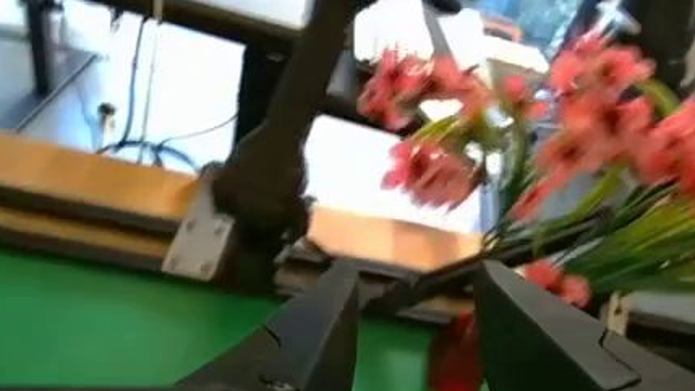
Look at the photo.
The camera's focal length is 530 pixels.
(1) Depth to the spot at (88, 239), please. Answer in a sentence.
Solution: The estimated depth of the spot at (88, 239) from the camera is 54.0 centimetres.
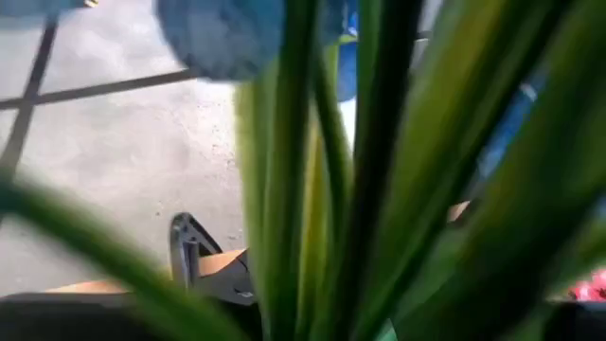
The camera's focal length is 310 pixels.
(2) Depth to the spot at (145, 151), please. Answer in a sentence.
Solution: The estimated depth of the spot at (145, 151) from the camera is 123.6 centimetres.
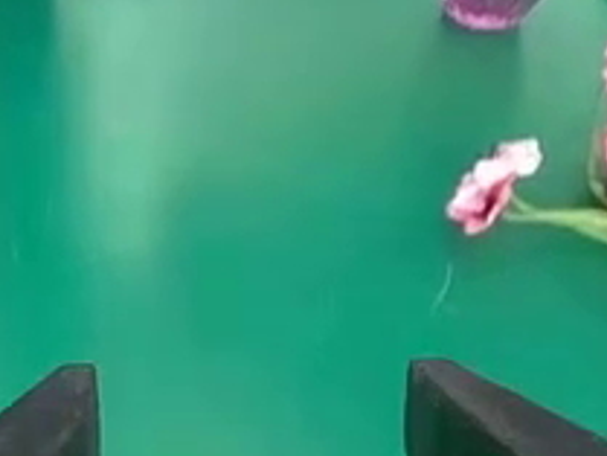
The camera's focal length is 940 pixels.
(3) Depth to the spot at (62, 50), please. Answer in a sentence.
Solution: The estimated depth of the spot at (62, 50) from the camera is 45.7 centimetres.
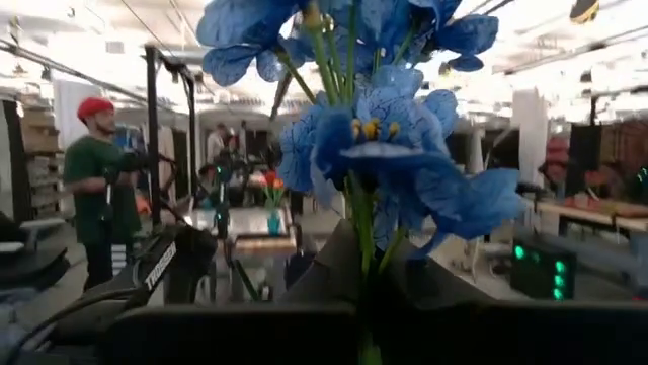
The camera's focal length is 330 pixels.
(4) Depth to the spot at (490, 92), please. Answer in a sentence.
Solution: The estimated depth of the spot at (490, 92) from the camera is 406.3 centimetres.
